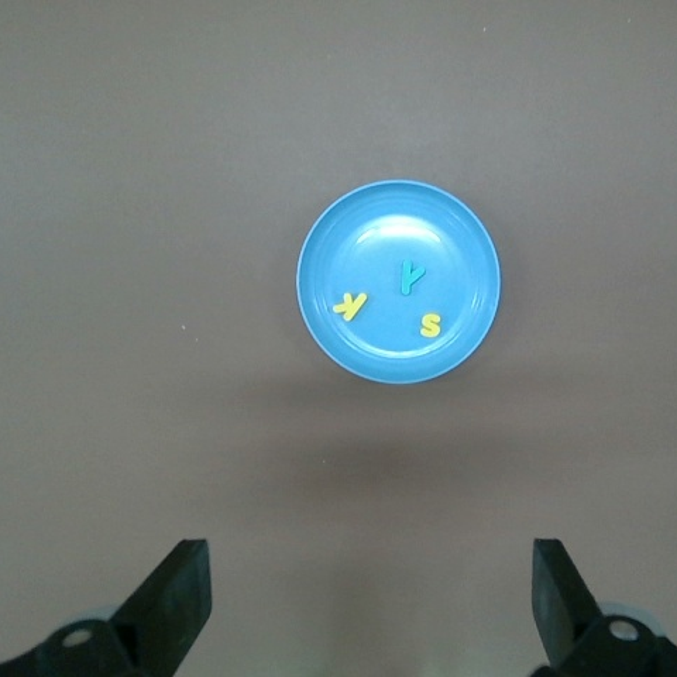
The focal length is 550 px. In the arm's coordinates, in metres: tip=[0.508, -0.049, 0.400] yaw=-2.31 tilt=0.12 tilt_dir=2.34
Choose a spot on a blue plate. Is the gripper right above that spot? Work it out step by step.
Blue plate: pixel (398, 271)
Going straight down, the gripper lands at: (400, 325)
Gap right in the image ≈ -0.001 m
Gap up in the image ≈ 0.055 m
Image right, in the arm's axes = (cos(yaw), sin(yaw)) = (cos(-2.31), sin(-2.31)) = (-0.674, -0.739)
Image up, in the arm's axes = (-sin(yaw), cos(yaw)) = (0.739, -0.674)
Move = gap right * image right + gap up * image up = -0.001 * (-0.674, -0.739) + 0.055 * (0.739, -0.674) = (0.041, -0.036) m
Target = tip + move = (0.508, -0.049) + (0.041, -0.036) = (0.549, -0.085) m
Length of the move = sqrt(0.041^2 + (-0.036)^2) = 0.055 m
Lined up (within 0.02 m)? 0.055 >= 0.02, so no
